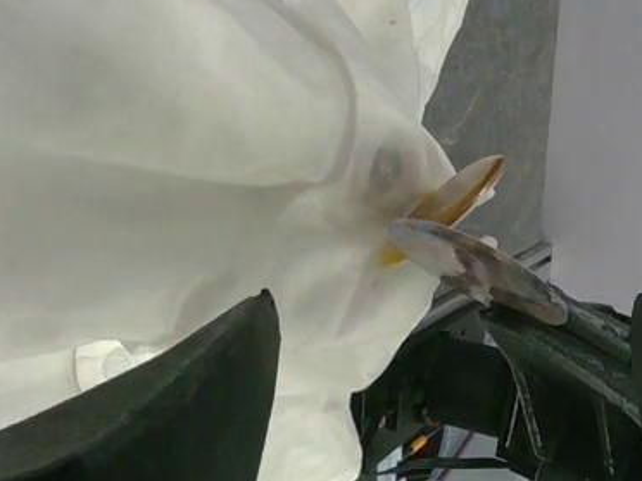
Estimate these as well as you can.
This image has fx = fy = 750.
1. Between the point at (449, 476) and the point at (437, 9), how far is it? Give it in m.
0.374
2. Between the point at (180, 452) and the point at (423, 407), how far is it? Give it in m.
0.444
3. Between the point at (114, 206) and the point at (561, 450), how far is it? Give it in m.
0.140
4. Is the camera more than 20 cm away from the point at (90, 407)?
No
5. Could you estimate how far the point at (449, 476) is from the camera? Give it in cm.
61.1
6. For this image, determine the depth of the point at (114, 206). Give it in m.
0.196
